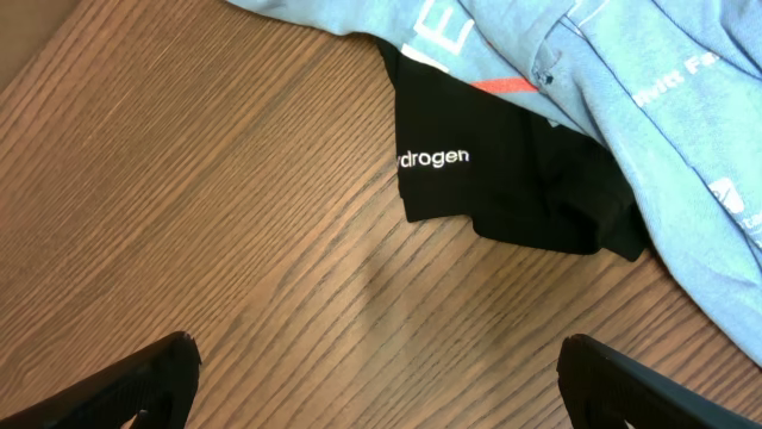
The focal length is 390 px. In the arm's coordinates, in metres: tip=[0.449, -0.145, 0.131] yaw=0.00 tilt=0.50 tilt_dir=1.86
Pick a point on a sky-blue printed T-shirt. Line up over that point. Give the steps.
Sky-blue printed T-shirt: at (667, 107)
Going straight down, the gripper lands at: (413, 282)
Gap right in the image ≈ 0.125 m
Gap up in the image ≈ 0.092 m
Image right, in the arm's axes = (cos(yaw), sin(yaw)) = (cos(0.00), sin(0.00)) = (1.000, 0.000)
Image up, in the arm's axes = (-sin(yaw), cos(yaw)) = (0.000, 1.000)
Move = gap right * image right + gap up * image up = 0.125 * (1.000, 0.000) + 0.092 * (0.000, 1.000) = (0.125, 0.092) m
Target = tip + move = (0.449, -0.145) + (0.125, 0.092) = (0.574, -0.053) m
Length of the move = sqrt(0.125^2 + 0.092^2) = 0.155 m
Already lined up (within 0.02 m)? 0.155 >= 0.02, so no
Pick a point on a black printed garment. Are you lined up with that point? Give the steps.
Black printed garment: at (500, 179)
Going straight down, the gripper lands at: (413, 282)
Gap right in the image ≈ 0.049 m
Gap up in the image ≈ 0.060 m
Image right, in the arm's axes = (cos(yaw), sin(yaw)) = (cos(0.00), sin(0.00)) = (1.000, 0.000)
Image up, in the arm's axes = (-sin(yaw), cos(yaw)) = (0.000, 1.000)
Move = gap right * image right + gap up * image up = 0.049 * (1.000, 0.000) + 0.060 * (0.000, 1.000) = (0.049, 0.060) m
Target = tip + move = (0.449, -0.145) + (0.049, 0.060) = (0.498, -0.085) m
Length of the move = sqrt(0.049^2 + 0.060^2) = 0.077 m
Lined up (within 0.02 m)? 0.077 >= 0.02, so no
